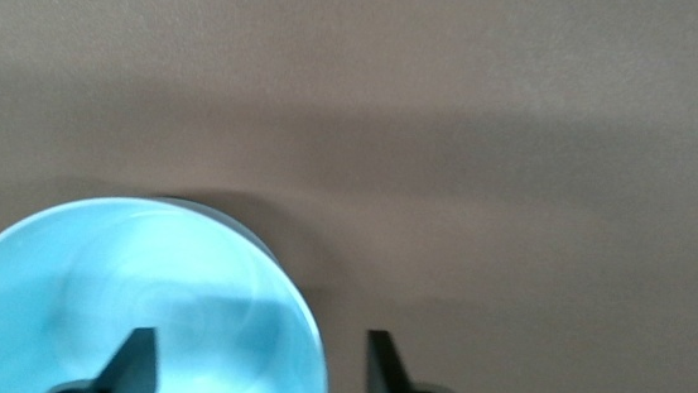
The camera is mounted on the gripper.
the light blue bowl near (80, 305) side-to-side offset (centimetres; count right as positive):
-7.0
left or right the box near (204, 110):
Not visible
